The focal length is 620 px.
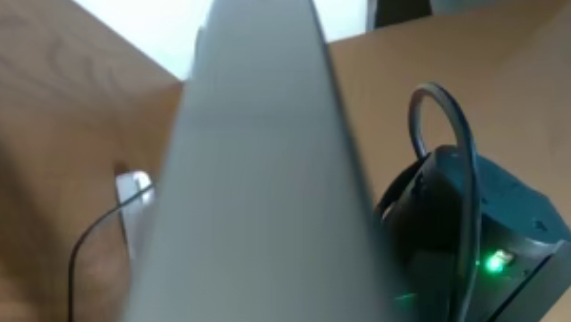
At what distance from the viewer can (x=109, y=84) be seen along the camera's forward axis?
0.778 m

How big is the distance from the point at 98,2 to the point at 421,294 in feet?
2.074

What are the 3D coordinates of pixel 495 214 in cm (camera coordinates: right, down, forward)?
(7.5, 1.9, 22.4)

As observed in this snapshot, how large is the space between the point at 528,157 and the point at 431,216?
0.910 m

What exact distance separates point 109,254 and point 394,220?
19.00 inches

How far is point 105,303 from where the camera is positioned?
0.616 metres

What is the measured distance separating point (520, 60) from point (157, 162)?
25.21 inches

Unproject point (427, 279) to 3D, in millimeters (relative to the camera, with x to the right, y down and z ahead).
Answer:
(52, 43, 228)

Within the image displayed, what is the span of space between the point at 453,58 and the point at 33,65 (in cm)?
74.8

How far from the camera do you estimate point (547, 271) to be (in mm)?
232

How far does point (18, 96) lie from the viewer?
1.747 ft

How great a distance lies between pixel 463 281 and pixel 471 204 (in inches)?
1.06

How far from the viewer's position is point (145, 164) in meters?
0.848

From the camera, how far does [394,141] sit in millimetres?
1097

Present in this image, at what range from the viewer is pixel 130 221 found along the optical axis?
70.8cm

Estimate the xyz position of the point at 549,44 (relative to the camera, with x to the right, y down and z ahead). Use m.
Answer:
(0.446, -0.197, 1.075)

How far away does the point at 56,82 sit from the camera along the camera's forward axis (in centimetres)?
61.6

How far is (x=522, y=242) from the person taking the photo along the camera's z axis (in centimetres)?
22.3
